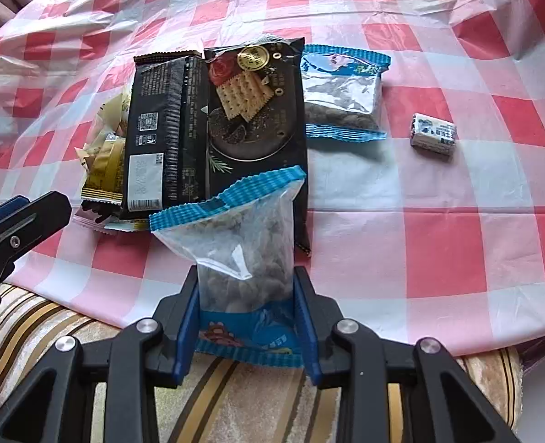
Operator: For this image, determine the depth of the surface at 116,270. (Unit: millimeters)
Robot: ~185 mm
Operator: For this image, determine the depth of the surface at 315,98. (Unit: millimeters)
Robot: ~184 mm
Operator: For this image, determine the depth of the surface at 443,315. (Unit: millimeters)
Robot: ~130 mm
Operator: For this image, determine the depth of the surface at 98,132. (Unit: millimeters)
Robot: ~197 mm
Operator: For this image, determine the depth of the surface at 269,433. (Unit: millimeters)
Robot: ~96 mm
